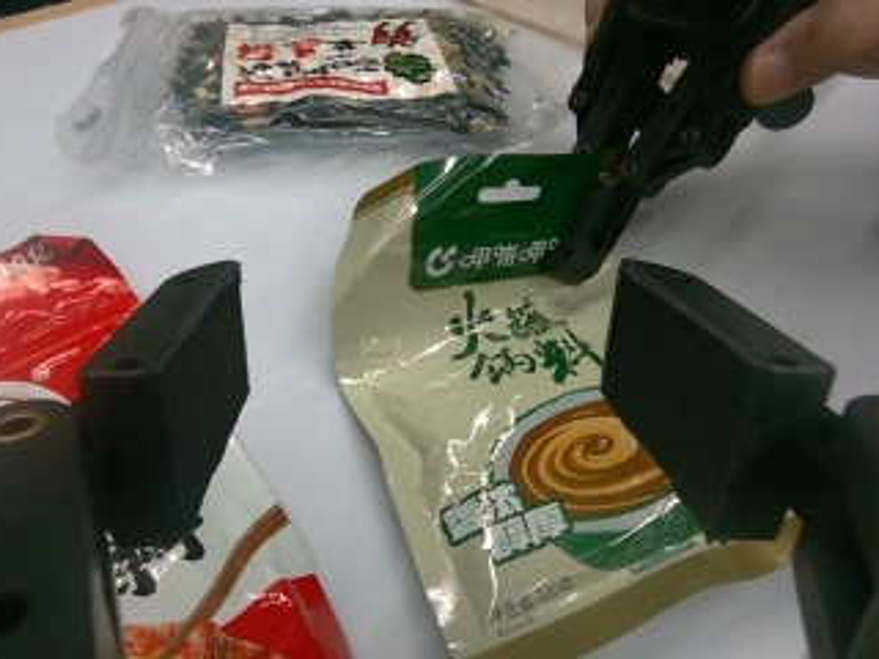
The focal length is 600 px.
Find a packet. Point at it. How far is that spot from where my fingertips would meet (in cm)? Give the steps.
Where the fingertips would meet: pixel (416, 304), depth ≈ 10.8 cm
Packet: pixel (558, 542), depth ≈ 16.3 cm
Forward = object depth − fingertip depth = 16.3 − 10.8 = 5.5 cm
Right of the fingertips ≈ 4.2 cm
Down from the fingertips ≈ 6.3 cm
Total distance = √(forward² + right² + down²) = √(5.5² + 4.2² + 6.3²) = 9.4 cm
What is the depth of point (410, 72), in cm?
31.7
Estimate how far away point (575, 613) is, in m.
0.153
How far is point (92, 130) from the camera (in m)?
0.294
